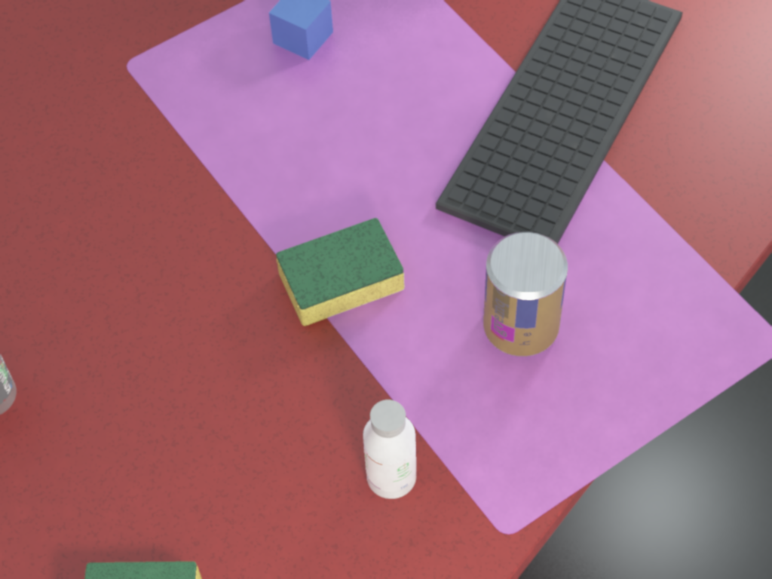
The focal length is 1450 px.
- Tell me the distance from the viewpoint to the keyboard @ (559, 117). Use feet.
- around 5.0 feet
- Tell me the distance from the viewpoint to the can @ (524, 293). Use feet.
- around 4.3 feet
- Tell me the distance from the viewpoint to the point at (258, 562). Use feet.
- around 4.2 feet
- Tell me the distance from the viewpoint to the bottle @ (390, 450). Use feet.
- around 4.1 feet
